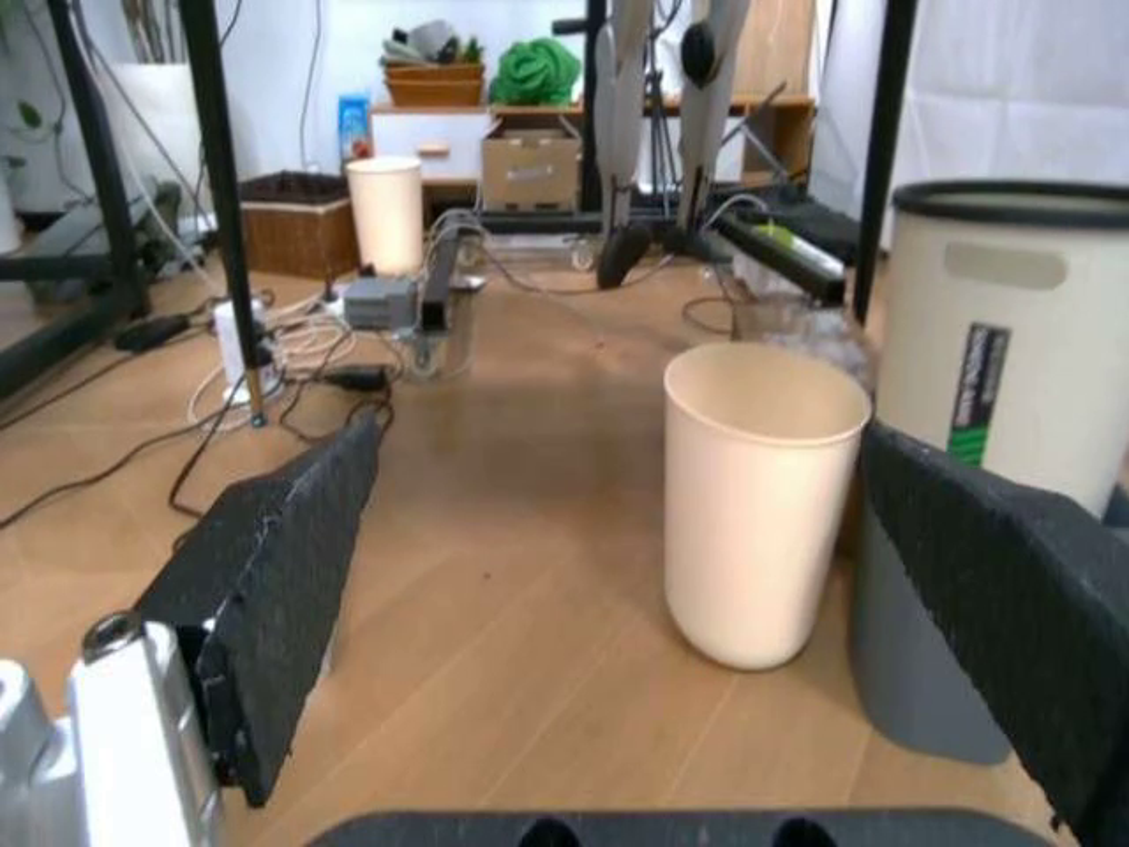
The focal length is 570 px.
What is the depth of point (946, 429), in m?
0.509
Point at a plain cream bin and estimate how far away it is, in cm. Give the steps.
Position in the image: (743, 524)
Edges: (665, 506), (842, 506)
Size in pixels = 842 - 665 = 177 px
Actual size ≈ 18.9 cm
Distance = focal length * actual size / size in pixels = 570 * 18.9 / 177 = 60.9 cm
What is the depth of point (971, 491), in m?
0.091
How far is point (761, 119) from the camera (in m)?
2.448
